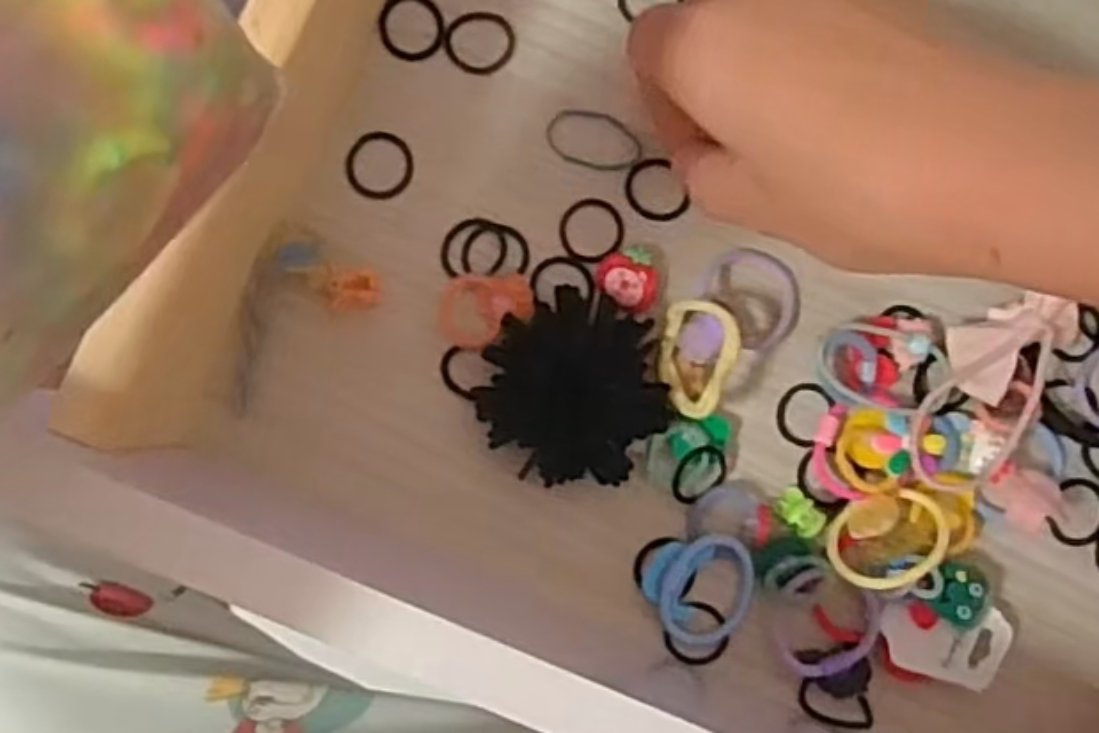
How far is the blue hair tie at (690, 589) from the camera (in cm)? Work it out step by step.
Endpoints: (699, 535), (698, 660)
Physical size ≈ 3.9 cm
Size in the image = sqrt((699 - 698)^2 + (660 - 535)^2) = 125 px
Focal length ≈ 1030 px
Distance = focal length * physical size / size in the image = 1030 * 3.9 / 125 = 32.1 cm
